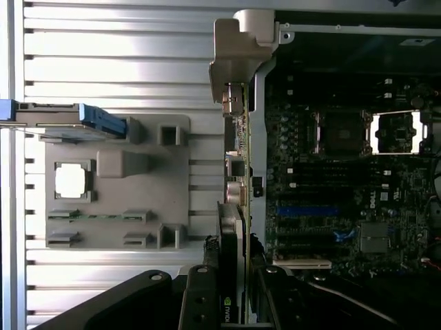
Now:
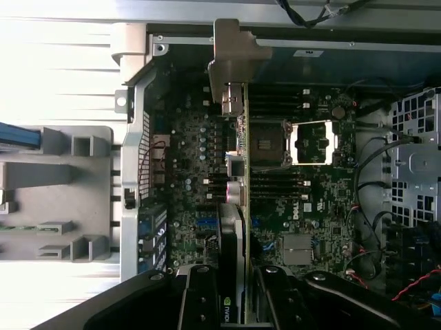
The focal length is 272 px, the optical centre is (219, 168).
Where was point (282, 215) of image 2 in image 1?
[359, 204]
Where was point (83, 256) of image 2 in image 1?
[167, 244]
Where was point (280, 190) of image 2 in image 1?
[357, 180]
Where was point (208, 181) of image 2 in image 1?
[292, 170]
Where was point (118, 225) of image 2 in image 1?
[196, 214]
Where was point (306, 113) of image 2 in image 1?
[387, 102]
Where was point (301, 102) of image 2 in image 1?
[382, 92]
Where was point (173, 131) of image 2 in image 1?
hidden
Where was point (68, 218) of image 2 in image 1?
[147, 207]
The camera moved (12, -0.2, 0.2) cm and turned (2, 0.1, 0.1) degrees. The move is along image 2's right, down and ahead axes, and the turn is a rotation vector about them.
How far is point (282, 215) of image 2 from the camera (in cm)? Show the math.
Match in image 1: (359, 204)
Lens distortion: small
With the camera's turn undone = (359, 204) rotated by (-2, -0.1, -0.1) degrees = (359, 213)
Disparity in x = 359 - 282 = 77 px
Pixels from centre = 359 - 219 = 140 px
Depth = (focal length * move right - pixels from centre * move ahead) / disparity = (272 * 12 - 140 * 0.2) / 77 = (3264 - 28) / 77 = 3236 / 77 = 42.0 cm
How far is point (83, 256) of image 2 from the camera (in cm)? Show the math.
Match in image 1: (167, 244)
Lens distortion: small
With the camera's turn undone = (167, 244) rotated by (-2, -0.1, -0.1) degrees = (166, 254)
Disparity in x = 166 - 83 = 83 px
Pixels from centre = 166 - 219 = -53 px
Depth = (focal length * move right - pixels from centre * move ahead) / disparity = (272 * 12 - (-53) * 0.2) / 83 = (3264 - (-10.6)) / 83 = 3274.6 / 83 = 39.5 cm
